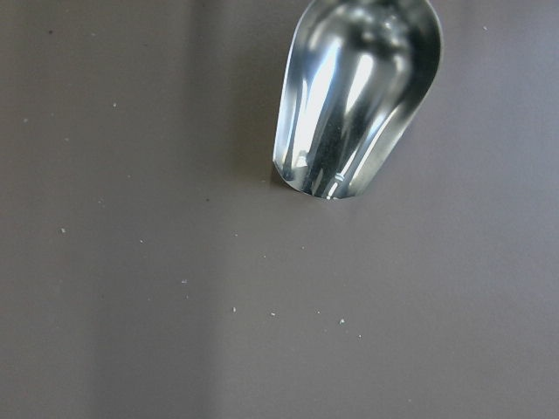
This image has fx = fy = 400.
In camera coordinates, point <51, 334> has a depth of 11.6 in.
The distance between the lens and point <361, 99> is 10.8 in.
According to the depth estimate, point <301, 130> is 10.9 in from the camera.
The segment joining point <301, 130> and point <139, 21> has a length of 5.7 in.
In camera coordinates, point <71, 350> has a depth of 11.6 in.
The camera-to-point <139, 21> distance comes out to 11.6 in.
